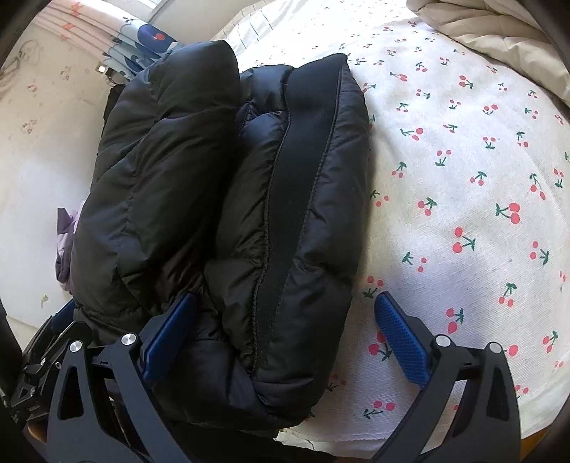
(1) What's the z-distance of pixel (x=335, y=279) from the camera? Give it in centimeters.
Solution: It's roughly 9.2 cm from the lens.
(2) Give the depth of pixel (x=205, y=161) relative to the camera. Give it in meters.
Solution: 0.118 m or so.
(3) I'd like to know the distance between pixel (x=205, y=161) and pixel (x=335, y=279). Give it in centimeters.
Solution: Looks like 9.6 cm.
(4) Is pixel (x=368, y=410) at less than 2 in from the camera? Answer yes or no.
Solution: no
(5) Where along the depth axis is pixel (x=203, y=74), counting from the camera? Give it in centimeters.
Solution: 10.1 cm or so.
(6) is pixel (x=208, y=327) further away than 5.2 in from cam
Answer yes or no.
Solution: no
